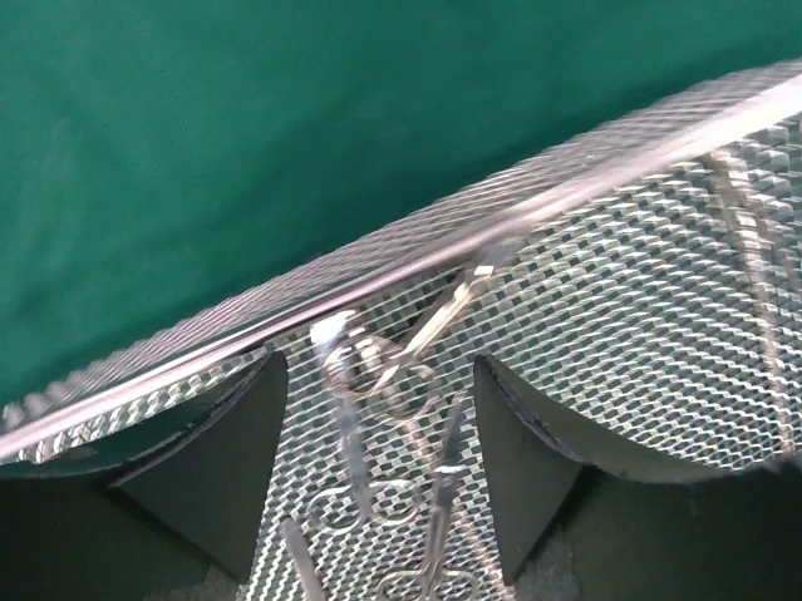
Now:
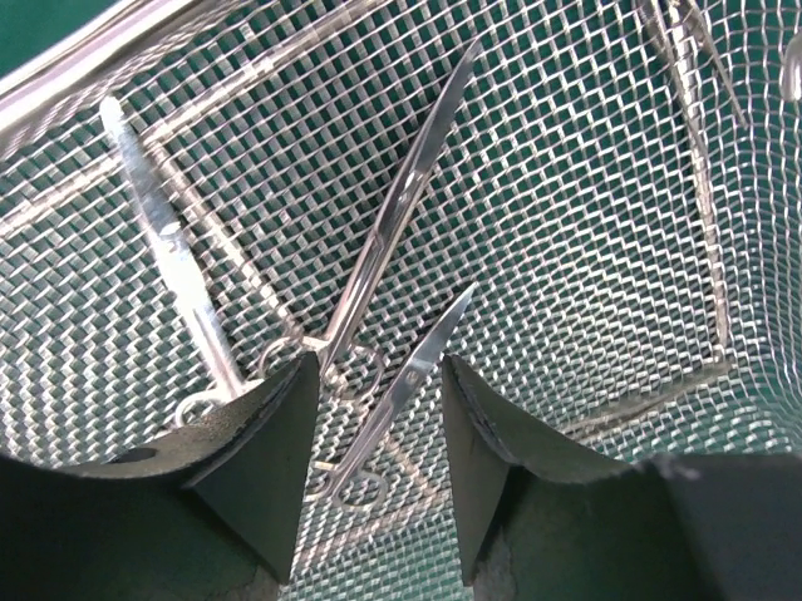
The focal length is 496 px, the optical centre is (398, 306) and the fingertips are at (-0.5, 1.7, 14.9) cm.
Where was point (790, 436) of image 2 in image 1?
out of view
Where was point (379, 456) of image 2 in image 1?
[455, 544]
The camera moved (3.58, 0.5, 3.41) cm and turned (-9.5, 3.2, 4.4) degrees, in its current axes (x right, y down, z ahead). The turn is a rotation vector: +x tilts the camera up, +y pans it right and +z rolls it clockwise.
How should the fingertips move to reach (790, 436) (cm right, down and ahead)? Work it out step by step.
In image 1: out of view, so can't triangulate
Estimated depth ~ 21.1 cm
Right of the camera ~ 16.9 cm
Down from the camera ~ 5.6 cm
From the fingertips = (right, down, depth) - fingertips = (16.9, 5.6, 21.1) - (-0.5, 1.7, 14.9) = (17.4, 3.9, 6.2) cm
Is that point where the fingertips would close? no
